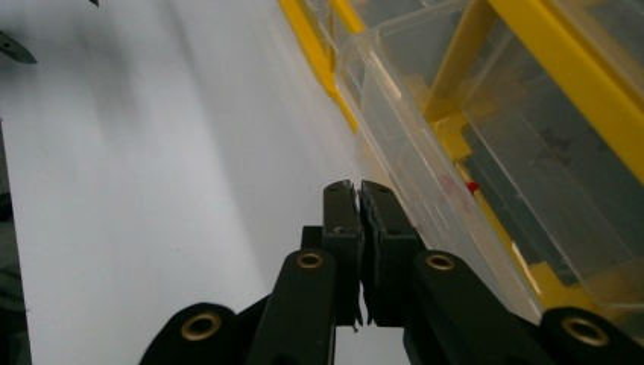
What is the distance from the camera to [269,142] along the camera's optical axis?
1.043 ft

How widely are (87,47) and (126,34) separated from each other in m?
0.05

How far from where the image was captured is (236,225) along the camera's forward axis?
0.951 ft

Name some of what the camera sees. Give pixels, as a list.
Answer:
- clear plastic drawer (424, 166)

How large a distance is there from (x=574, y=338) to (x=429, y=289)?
0.92 inches

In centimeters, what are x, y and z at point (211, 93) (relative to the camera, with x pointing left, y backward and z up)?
(11.4, -34.1, 9.2)

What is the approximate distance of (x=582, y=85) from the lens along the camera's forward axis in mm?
84

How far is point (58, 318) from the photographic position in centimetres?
27.0

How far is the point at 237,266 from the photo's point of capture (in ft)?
0.91

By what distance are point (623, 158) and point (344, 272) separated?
7.6 cm

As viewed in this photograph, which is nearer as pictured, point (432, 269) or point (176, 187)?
point (432, 269)

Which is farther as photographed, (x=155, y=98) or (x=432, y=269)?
(x=155, y=98)

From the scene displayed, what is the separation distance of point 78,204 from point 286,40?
26.4 centimetres

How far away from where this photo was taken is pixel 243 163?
311 millimetres

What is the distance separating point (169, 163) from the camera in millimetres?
315

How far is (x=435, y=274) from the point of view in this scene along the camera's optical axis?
0.07m

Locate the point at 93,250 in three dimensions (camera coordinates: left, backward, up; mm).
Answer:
(201, -288, -60)
